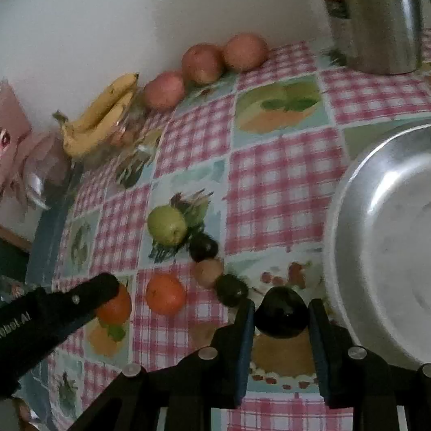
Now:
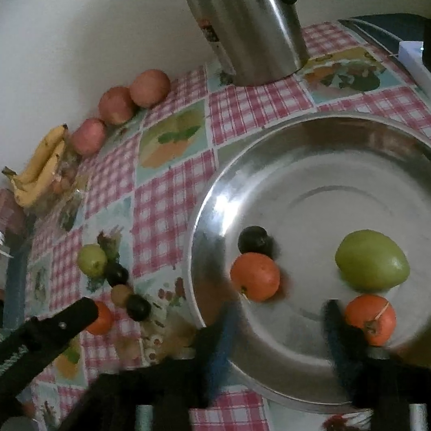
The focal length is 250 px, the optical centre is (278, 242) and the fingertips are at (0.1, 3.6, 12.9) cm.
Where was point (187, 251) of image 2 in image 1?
[329, 231]
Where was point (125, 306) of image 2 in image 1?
[213, 286]
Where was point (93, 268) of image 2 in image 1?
[170, 235]
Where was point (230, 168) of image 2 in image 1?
[377, 152]
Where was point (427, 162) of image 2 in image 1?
out of view
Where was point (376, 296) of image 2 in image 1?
out of view
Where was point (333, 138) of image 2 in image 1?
out of view
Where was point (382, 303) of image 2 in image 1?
out of view
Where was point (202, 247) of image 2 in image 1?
[344, 231]
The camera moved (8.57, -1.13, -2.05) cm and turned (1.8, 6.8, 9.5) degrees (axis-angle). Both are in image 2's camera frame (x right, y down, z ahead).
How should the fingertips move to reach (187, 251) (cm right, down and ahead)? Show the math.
In image 1: (329, 231)
Lens distortion: small
Corrected for the turn = (329, 231) rotated by (-1.8, -6.8, -9.5) degrees = (297, 233)
Disparity in x = 297 − 187 = 110 px
Pixels from centre = 297 − 278 = 19 px
Depth = (focal length × move right − pixels from centre × move ahead) ÷ disparity = (250 × 8.57 − 19 × (-2.05)) ÷ 110 = (2142.5 − (-38.95)) ÷ 110 = 2181.45 ÷ 110 = 19.8 cm
Right of the camera ≈ -7.6 cm
Down from the camera ≈ 0.7 cm
From the fingertips = (right, down, depth) − fingertips = (-7.6, 0.7, 19.8) − (0.1, 3.6, 12.9) = (-7.7, -2.9, 6.9) cm
Between the fingers? no
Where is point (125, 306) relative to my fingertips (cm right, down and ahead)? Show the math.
In image 1: (213, 286)
Lens distortion: too large to triangulate
Depth by eye ≈ 21.0 cm
Right of the camera ≈ -15.3 cm
Down from the camera ≈ 6.4 cm
From the fingertips = (right, down, depth) − fingertips = (-15.3, 6.4, 21.0) − (0.1, 3.6, 12.9) = (-15.4, 2.8, 8.1) cm
Between the fingers? no
